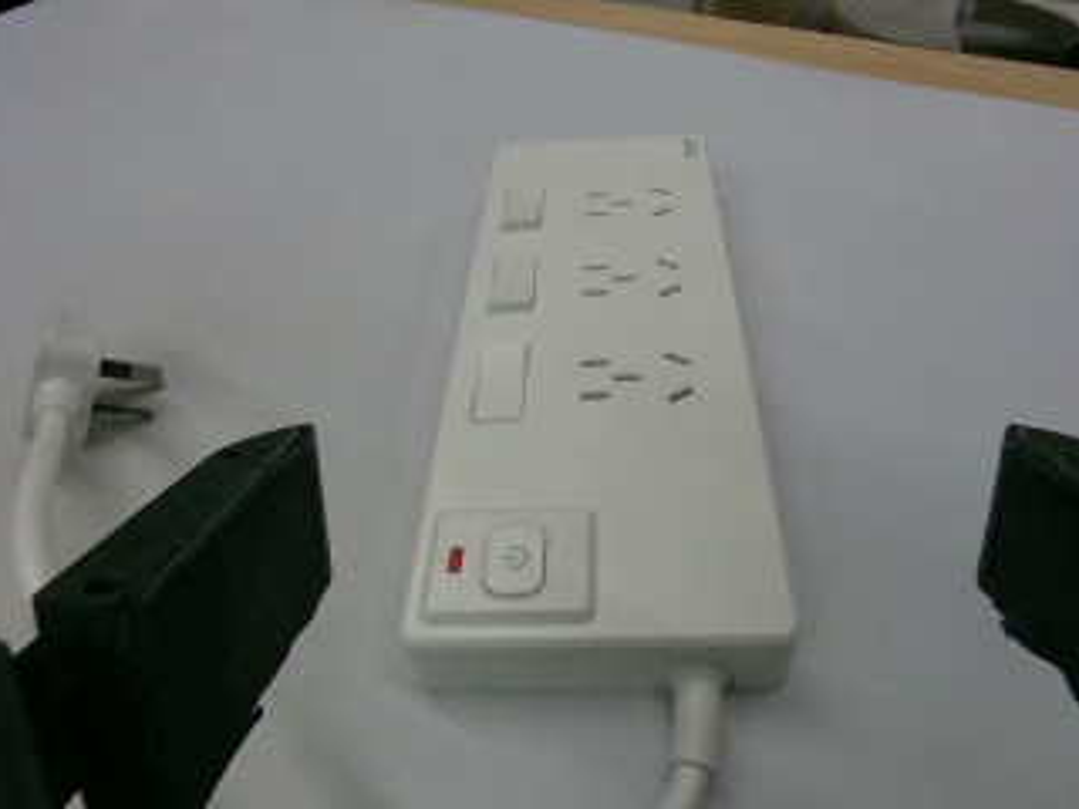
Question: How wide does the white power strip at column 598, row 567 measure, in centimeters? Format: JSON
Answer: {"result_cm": 8}

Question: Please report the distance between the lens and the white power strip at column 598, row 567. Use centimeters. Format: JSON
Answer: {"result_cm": 16}

